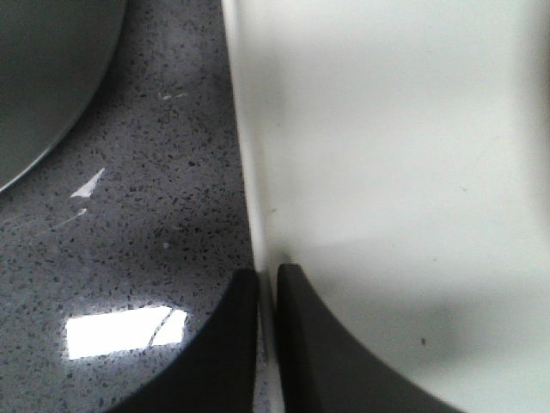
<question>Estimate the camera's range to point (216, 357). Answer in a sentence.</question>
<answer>Relative to the camera, point (216, 357) sits at a depth of 2.9 inches.</answer>
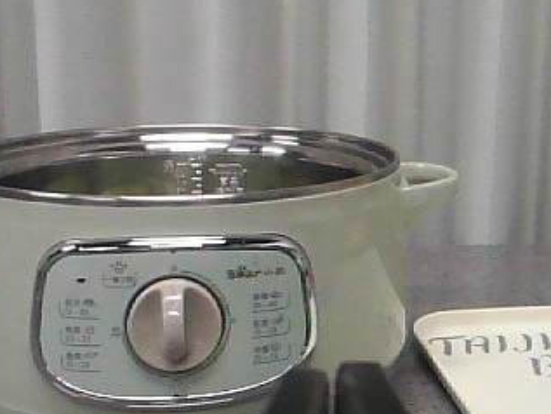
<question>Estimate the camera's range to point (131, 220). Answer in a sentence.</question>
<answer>Relative to the camera, point (131, 220) sits at a depth of 14.1 inches.</answer>
